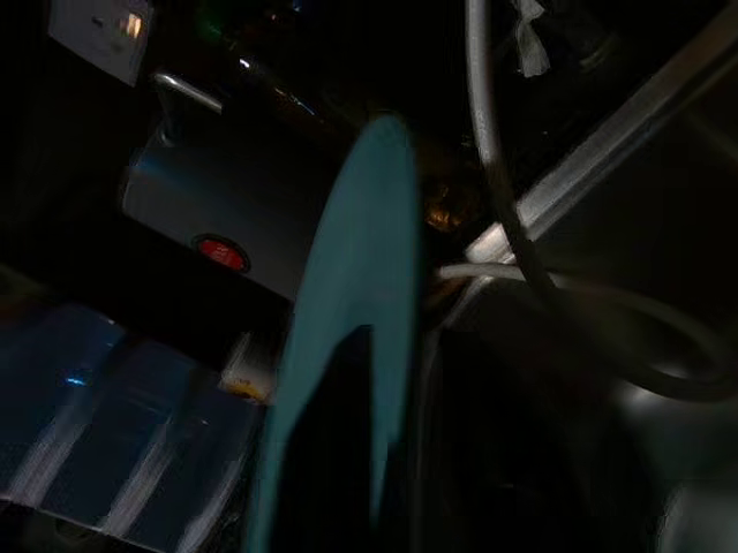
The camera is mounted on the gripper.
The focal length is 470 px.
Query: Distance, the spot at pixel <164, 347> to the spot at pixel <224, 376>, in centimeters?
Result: 8.9
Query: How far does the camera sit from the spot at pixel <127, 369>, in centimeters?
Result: 54.8
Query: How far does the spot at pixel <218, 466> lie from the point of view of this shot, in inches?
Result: 21.5
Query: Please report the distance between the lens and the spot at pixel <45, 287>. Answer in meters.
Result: 0.570
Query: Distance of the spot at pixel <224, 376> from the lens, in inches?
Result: 23.3
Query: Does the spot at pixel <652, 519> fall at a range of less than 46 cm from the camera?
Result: Yes.
